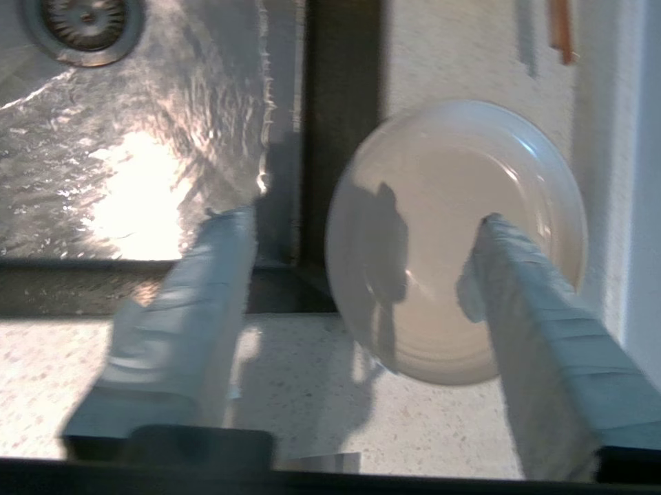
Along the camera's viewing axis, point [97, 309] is 29.0 centimeters out.
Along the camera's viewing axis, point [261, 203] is 50.3 centimeters out.
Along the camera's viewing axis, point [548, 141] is 31.9 centimeters out.
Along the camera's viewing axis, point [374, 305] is 30.2 centimeters out.
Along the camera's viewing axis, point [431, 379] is 30.5 centimeters out.
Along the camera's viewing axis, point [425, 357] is 30.8 centimeters out.
